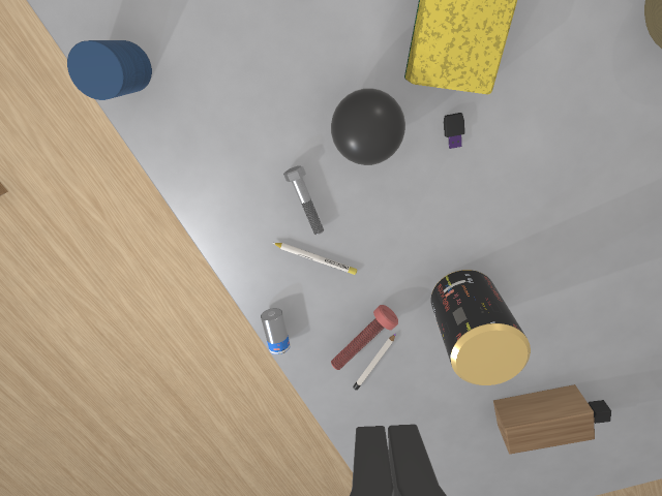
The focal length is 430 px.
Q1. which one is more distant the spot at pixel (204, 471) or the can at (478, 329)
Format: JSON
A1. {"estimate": "spot at pixel (204, 471)"}

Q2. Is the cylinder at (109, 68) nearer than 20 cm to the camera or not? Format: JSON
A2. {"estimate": false}

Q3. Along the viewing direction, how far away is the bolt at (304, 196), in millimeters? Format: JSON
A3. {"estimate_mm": 436}

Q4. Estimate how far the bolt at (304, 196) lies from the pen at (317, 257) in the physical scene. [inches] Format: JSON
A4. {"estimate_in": 3}

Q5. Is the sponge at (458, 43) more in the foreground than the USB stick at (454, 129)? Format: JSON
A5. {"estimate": true}

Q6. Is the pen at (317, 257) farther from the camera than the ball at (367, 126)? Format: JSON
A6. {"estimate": true}

